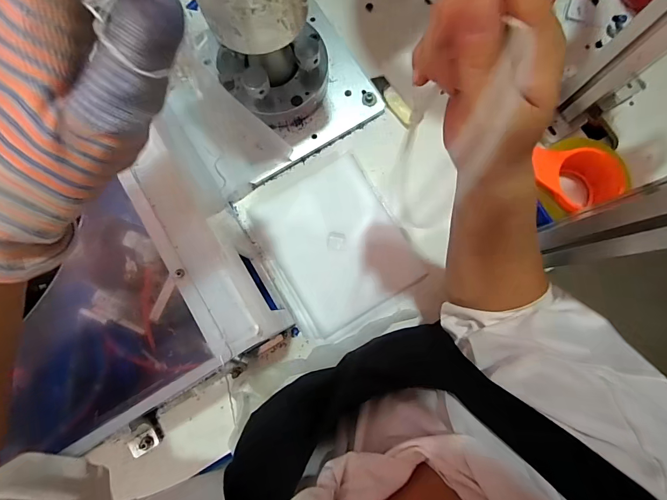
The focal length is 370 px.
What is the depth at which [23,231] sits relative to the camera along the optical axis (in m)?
0.153

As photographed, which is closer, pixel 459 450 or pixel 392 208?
pixel 459 450

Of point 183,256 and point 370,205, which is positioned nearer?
point 183,256

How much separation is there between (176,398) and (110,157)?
0.406 m

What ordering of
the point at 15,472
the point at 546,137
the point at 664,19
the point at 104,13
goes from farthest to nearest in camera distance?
the point at 546,137, the point at 664,19, the point at 15,472, the point at 104,13

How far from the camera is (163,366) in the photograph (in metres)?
0.392

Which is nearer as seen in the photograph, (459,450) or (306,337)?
(459,450)

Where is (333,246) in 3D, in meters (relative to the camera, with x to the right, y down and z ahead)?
(0.000, -0.005, 0.483)

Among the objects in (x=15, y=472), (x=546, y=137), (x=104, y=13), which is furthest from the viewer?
(x=546, y=137)

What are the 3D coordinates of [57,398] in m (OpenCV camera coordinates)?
(-0.335, 0.180, 0.451)

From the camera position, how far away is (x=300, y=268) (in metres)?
0.478

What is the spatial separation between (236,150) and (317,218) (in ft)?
0.455

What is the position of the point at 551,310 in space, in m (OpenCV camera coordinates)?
(0.183, 0.051, 0.313)

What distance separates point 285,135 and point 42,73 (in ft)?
1.252

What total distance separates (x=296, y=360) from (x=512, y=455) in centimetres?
28.1

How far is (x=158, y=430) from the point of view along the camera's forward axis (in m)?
0.457

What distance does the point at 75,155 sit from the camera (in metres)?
0.138

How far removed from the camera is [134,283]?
0.387 meters

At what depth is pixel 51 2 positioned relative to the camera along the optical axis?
12.4 centimetres

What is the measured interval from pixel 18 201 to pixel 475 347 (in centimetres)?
32.1

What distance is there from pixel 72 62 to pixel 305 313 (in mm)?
375

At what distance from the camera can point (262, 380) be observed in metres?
0.453

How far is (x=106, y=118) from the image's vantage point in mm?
135
